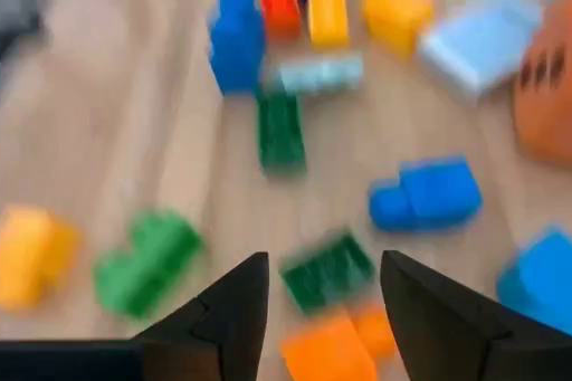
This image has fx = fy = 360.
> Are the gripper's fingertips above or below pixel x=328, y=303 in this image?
The gripper's fingertips appear above pixel x=328, y=303 in the image.
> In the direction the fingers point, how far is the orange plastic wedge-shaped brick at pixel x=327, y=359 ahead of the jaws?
The orange plastic wedge-shaped brick at pixel x=327, y=359: 3.7 cm.
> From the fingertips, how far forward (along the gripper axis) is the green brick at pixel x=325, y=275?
Approx. 7.8 cm.
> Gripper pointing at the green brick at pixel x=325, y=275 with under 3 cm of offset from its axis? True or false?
False
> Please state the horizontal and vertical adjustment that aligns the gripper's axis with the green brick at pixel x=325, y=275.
The alignment correction needed for the green brick at pixel x=325, y=275 in the gripper's frame is 0.9 cm to the right and 5.2 cm down.
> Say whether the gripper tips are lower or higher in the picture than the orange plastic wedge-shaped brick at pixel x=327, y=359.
In the picture, the gripper tips appear higher than the orange plastic wedge-shaped brick at pixel x=327, y=359.
